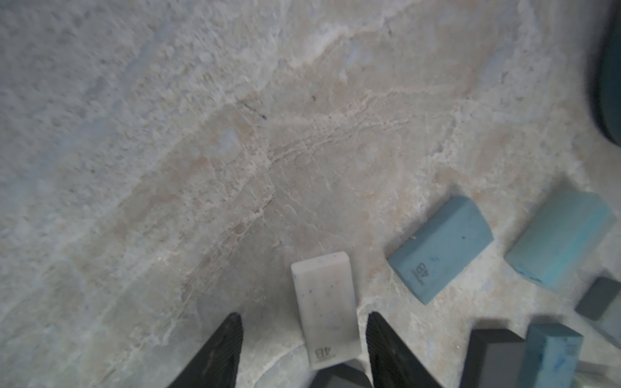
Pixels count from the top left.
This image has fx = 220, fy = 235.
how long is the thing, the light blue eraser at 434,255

44 millimeters

